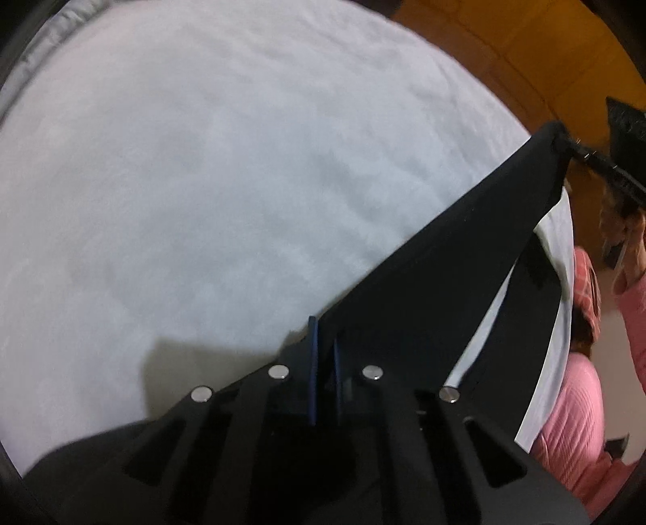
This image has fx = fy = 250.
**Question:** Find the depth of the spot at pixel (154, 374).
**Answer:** 10.6 centimetres

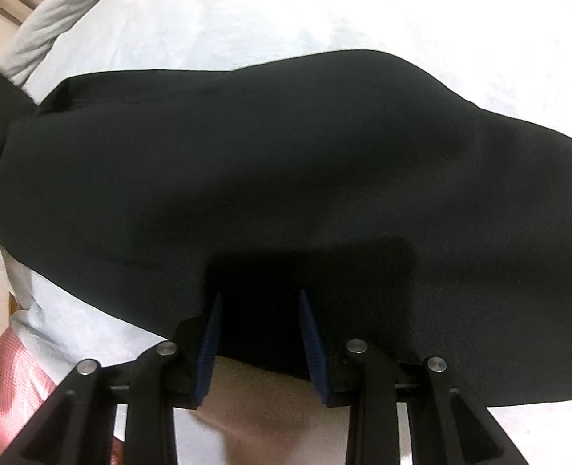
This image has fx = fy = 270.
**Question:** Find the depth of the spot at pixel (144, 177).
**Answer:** 14.1 centimetres

